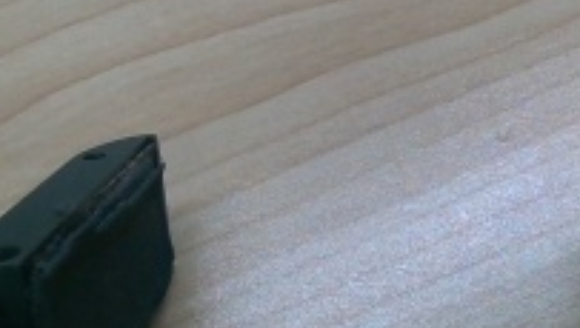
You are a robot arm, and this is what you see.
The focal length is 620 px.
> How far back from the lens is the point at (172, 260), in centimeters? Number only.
10.6
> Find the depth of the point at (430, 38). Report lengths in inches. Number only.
4.8
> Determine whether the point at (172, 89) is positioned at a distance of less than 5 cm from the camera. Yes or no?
no
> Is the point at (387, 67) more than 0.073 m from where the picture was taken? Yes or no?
yes
